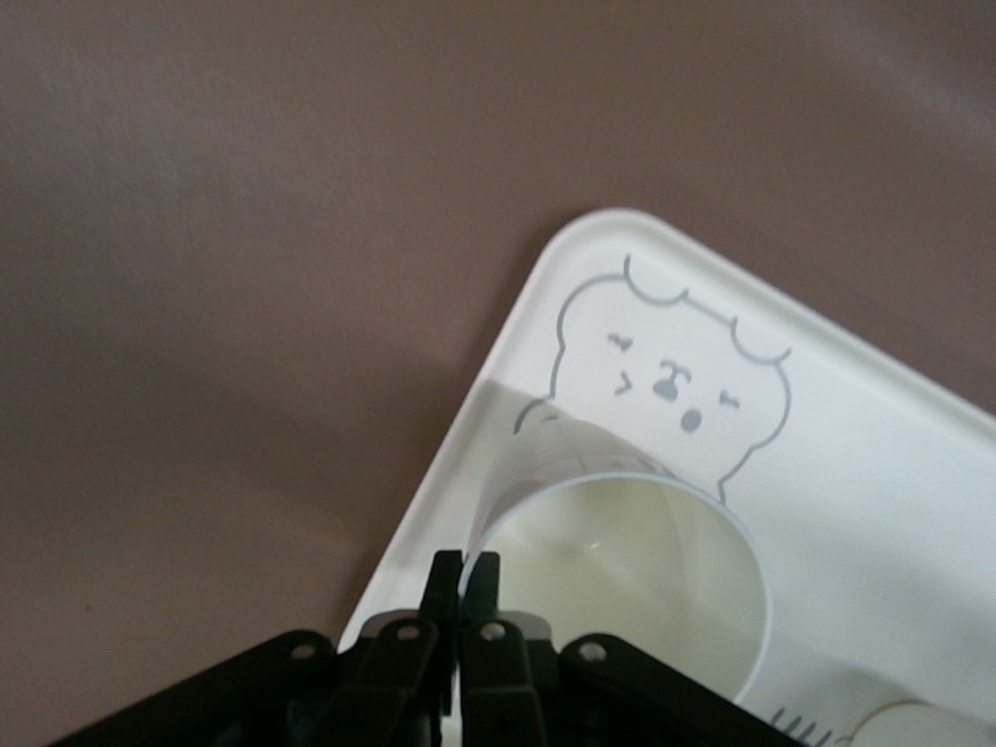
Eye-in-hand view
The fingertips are 7.2 cm off the table.
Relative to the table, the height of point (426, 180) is 0.0 cm.
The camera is 23.0 cm above the table.
